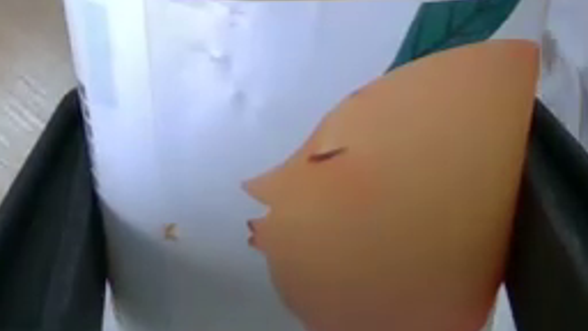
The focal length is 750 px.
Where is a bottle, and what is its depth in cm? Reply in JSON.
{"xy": [313, 187], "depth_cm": 8.4}
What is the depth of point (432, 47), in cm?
7.8
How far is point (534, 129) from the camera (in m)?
0.10
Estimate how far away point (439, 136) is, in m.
0.08
